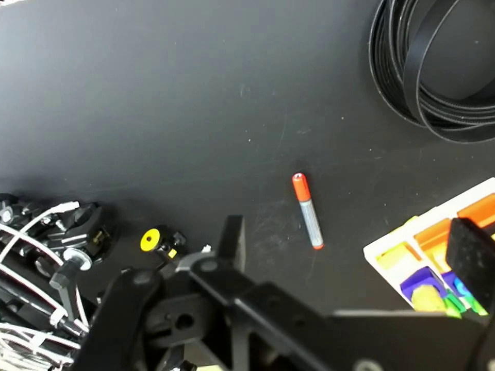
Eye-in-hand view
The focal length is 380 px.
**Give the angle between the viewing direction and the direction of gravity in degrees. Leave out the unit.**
33

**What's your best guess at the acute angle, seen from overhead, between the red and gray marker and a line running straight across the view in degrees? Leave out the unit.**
72

